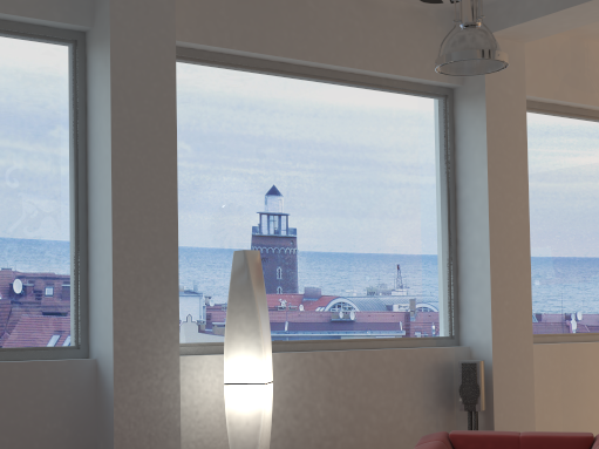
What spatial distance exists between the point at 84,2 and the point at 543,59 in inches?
145

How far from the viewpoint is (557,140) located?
806 cm

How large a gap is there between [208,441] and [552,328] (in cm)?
316

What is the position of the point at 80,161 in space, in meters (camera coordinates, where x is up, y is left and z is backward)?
(0.35, 1.20, -5.65)

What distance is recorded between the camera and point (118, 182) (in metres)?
5.45

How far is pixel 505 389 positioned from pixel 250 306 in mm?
2292

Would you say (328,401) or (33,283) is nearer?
(33,283)

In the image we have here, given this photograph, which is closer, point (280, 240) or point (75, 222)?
point (75, 222)

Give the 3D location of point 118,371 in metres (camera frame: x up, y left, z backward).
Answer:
(-0.76, 0.94, -5.35)

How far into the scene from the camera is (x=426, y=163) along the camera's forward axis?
7234mm

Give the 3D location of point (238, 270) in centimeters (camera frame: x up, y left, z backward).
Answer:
(-25, 33, -566)

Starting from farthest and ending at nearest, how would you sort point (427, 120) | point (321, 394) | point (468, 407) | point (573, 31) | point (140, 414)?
point (573, 31)
point (427, 120)
point (468, 407)
point (321, 394)
point (140, 414)

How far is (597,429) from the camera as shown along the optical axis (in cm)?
787

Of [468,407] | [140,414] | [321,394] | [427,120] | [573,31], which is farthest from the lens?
[573,31]

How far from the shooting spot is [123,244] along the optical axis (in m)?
5.43

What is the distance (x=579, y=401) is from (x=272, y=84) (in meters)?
3.37

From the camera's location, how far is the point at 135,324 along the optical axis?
214 inches

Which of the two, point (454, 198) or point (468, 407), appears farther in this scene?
point (454, 198)

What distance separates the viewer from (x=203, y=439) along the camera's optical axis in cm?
584

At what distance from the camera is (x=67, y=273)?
558 cm

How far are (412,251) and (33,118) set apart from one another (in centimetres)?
278

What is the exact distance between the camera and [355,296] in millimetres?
6763

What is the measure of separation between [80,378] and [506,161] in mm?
3379
